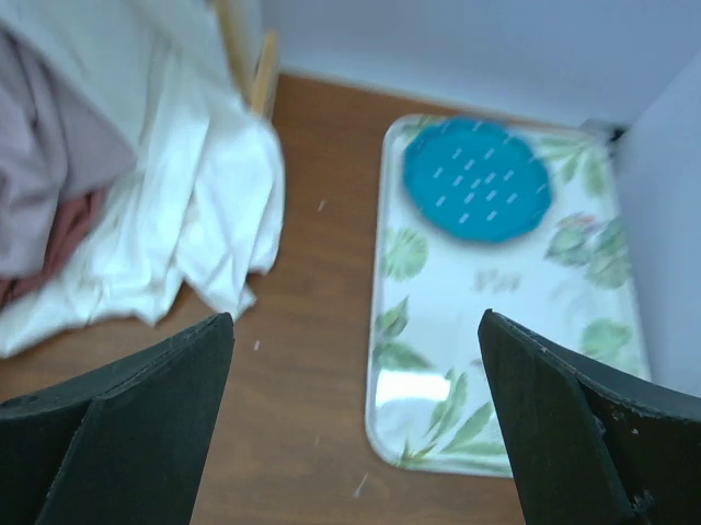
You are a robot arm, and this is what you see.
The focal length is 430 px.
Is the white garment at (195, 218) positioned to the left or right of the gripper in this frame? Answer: left
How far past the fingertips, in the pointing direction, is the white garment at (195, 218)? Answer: approximately 27 centimeters
